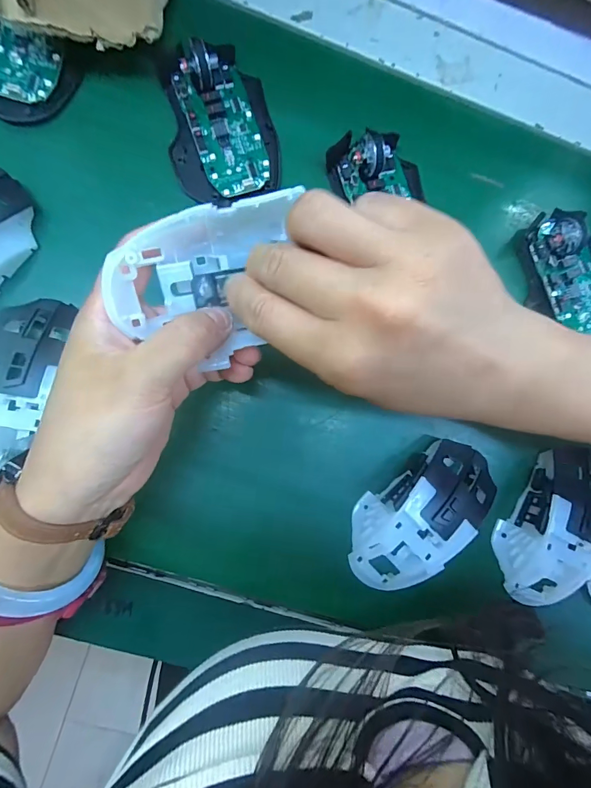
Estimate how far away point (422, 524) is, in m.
0.24
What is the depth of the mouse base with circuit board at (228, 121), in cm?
26.4
